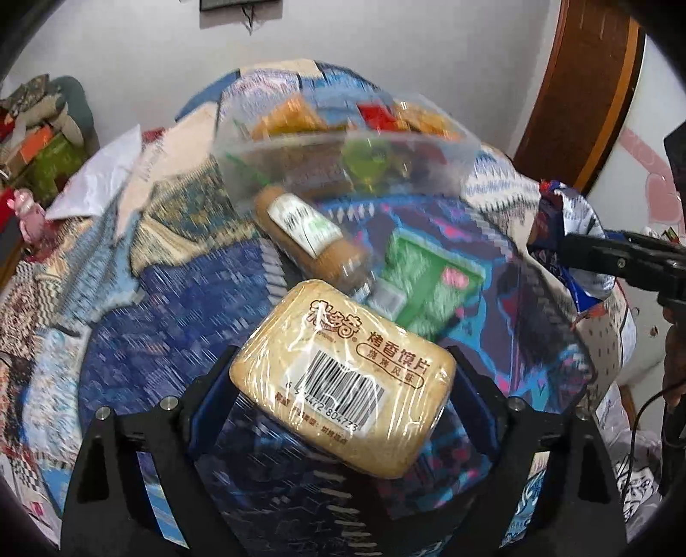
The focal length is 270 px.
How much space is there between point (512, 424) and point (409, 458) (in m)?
0.04

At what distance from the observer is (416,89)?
1275 millimetres

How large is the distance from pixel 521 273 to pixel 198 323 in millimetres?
258

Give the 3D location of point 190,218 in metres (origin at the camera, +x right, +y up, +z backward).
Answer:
(-0.157, 0.062, -0.236)

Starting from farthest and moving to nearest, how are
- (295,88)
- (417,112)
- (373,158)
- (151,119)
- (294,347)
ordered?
(151,119)
(295,88)
(417,112)
(373,158)
(294,347)

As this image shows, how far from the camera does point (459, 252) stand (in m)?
0.21

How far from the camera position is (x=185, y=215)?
23.9cm

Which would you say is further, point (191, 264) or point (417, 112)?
point (417, 112)

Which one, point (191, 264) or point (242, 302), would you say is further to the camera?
point (191, 264)

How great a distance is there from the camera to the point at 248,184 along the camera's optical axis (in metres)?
0.22

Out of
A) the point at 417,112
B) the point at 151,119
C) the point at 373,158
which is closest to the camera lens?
the point at 373,158

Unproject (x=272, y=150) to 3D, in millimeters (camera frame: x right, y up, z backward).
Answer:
(-57, 105, -193)

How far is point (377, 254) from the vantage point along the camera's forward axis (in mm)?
198

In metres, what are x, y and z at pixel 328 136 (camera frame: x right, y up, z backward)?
(-0.012, 0.116, -0.195)

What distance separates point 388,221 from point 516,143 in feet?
7.53

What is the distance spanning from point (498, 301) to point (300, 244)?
149 millimetres

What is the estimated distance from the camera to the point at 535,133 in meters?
1.43

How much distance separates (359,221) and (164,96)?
58.92 inches

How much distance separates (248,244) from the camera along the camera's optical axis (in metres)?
0.21

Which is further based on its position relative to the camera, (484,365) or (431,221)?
(431,221)

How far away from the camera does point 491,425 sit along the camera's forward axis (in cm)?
6.3

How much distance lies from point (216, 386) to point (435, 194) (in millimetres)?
274

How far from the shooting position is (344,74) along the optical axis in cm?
53.6
